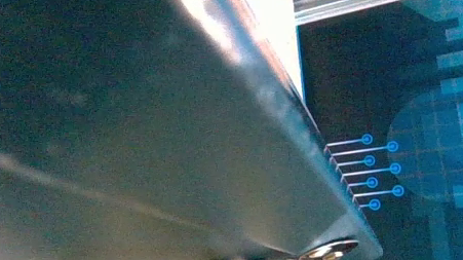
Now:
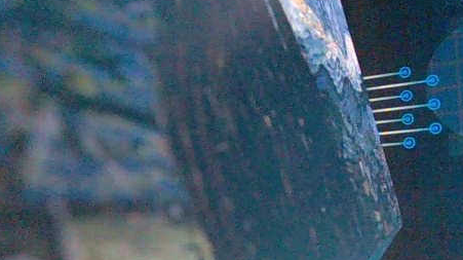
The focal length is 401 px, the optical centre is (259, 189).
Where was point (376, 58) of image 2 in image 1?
[339, 126]
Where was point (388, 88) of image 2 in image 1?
[352, 154]
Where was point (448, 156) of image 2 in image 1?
[411, 217]
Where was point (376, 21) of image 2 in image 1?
[338, 92]
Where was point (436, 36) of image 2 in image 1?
[393, 107]
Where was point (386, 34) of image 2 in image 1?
[348, 104]
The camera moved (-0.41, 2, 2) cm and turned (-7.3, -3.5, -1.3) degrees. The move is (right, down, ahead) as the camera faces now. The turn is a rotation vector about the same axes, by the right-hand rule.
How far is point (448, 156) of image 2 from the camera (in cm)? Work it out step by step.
Same point in image 1: (411, 217)
Lens distortion: small
Corrected for the turn = (411, 217) rotated by (7.3, 3.5, 1.3) degrees = (439, 170)
Shift in y = 170 - 156 = 14 px
Pixels from centre = 170 - 189 = -19 px
Depth = (focal length * move down - pixels from centre * move ahead) / shift = (401 * 2 - (-19) * 2) / 14 = (802 - (-38)) / 14 = 840 / 14 = 60.0 cm
